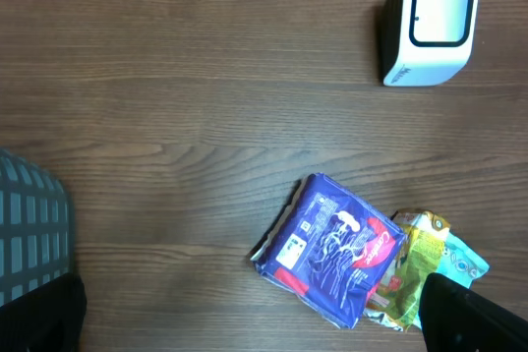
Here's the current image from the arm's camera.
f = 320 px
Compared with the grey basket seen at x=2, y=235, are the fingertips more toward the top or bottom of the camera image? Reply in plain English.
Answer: The fingertips are nearer the bottom of the camera image than the grey basket seen at x=2, y=235.
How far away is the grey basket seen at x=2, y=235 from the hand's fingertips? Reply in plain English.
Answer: 8.7 in in a straight line.
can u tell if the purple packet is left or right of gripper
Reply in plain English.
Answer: Going by the photo, right.
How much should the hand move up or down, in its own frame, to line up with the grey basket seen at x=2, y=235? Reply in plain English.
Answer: Move the gripper 2.5 in down.
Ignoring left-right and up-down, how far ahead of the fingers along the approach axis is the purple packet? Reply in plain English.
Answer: Roughly 7.8 in.
